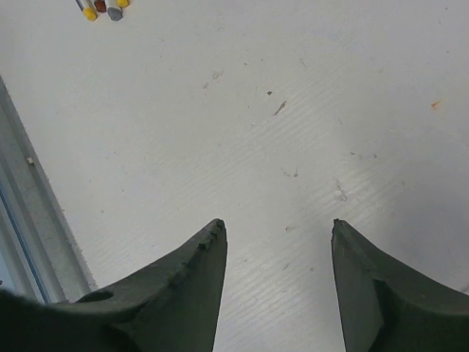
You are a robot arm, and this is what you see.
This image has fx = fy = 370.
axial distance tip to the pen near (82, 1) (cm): 28.5
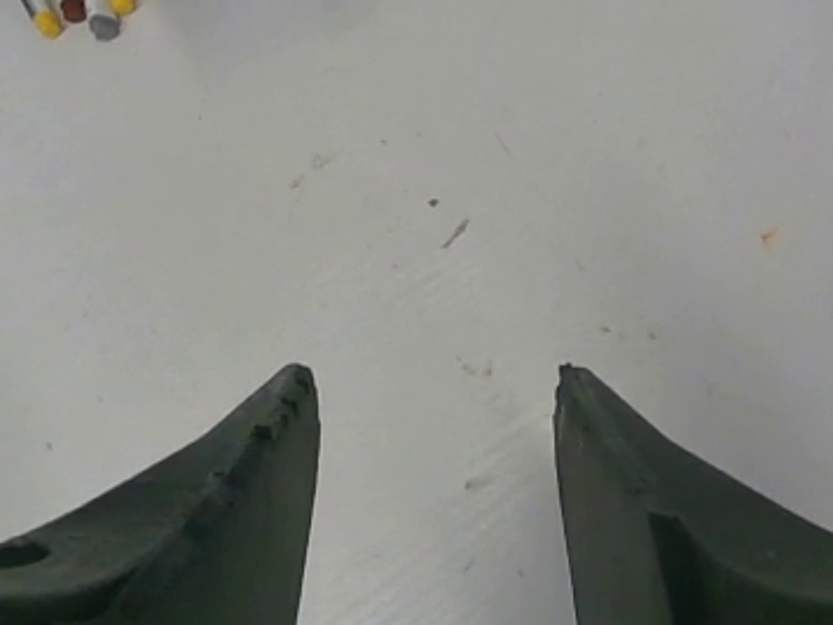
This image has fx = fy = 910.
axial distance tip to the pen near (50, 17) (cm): 28.0
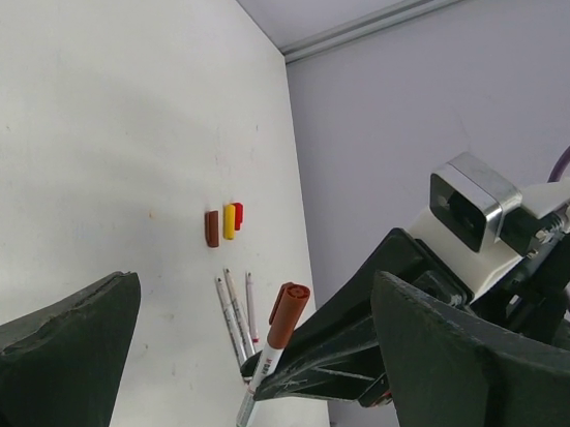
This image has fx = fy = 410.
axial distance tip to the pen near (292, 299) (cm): 1.2
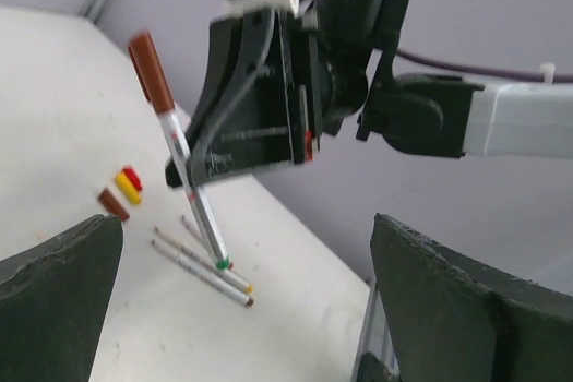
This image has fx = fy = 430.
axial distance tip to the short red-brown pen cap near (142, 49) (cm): 9.7
